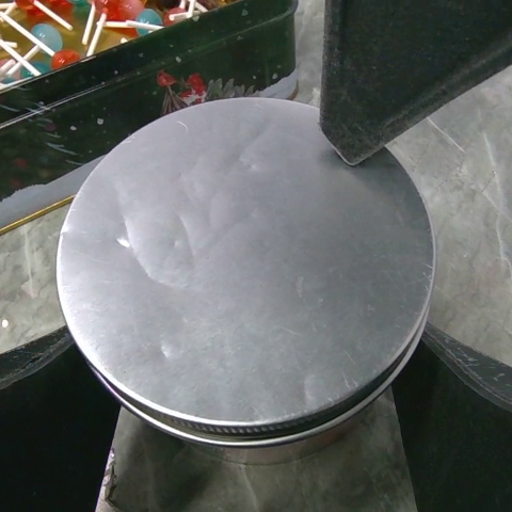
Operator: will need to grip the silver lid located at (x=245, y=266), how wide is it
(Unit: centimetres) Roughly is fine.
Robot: 8
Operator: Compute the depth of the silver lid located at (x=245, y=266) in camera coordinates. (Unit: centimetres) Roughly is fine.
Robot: 10
